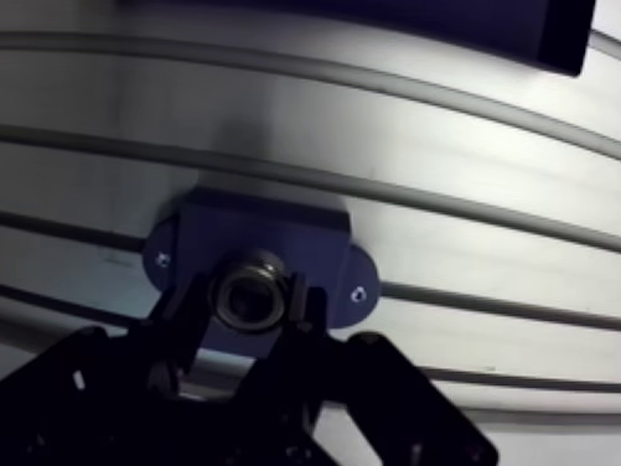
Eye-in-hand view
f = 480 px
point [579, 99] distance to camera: 19.6 cm.
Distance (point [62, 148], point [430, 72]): 18.3 cm.
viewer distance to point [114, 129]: 21.2 cm.
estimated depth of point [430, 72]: 19.7 cm.
